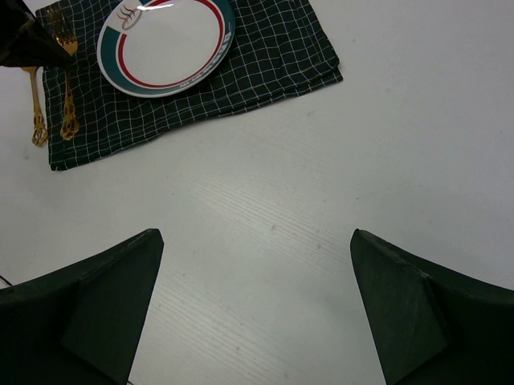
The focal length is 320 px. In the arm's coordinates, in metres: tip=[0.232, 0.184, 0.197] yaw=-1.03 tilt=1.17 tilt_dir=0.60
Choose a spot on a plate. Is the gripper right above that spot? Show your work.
Plate: pixel (165, 40)
Where the gripper would land: (287, 267)
Offset right in the picture: about -0.161 m
Offset up in the picture: about 0.318 m
Picture right, in the arm's axes = (cos(yaw), sin(yaw)) = (cos(-1.03), sin(-1.03)) = (0.515, -0.857)
Picture up, in the arm's axes = (-sin(yaw), cos(yaw)) = (0.857, 0.515)
Move = offset right * picture right + offset up * picture up = -0.161 * (0.515, -0.857) + 0.318 * (0.857, 0.515) = (0.190, 0.302) m
New position = tip + move = (0.232, 0.184) + (0.190, 0.302) = (0.422, 0.486) m
Length of the move = sqrt(0.190^2 + 0.302^2) = 0.357 m
Lined up (within 0.02 m)? 0.357 >= 0.02, so no
